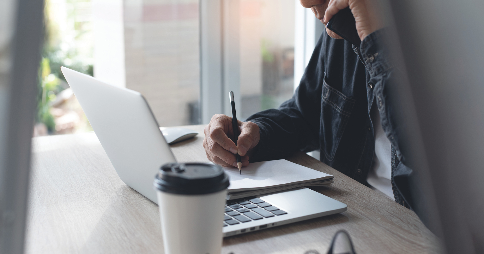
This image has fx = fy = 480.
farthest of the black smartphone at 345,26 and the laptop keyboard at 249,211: the black smartphone
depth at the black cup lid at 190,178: 499 mm
